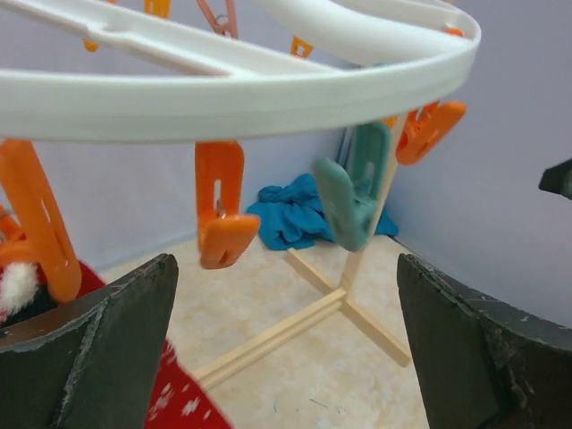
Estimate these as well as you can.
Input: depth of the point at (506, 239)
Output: I'd estimate 27.7 inches.
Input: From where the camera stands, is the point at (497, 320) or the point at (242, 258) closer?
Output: The nearer one is the point at (497, 320).
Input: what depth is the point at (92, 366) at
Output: Maybe 3.3 inches.
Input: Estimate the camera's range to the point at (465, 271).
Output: I'd estimate 30.9 inches.
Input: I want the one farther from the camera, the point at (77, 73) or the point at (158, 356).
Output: That's the point at (77, 73).
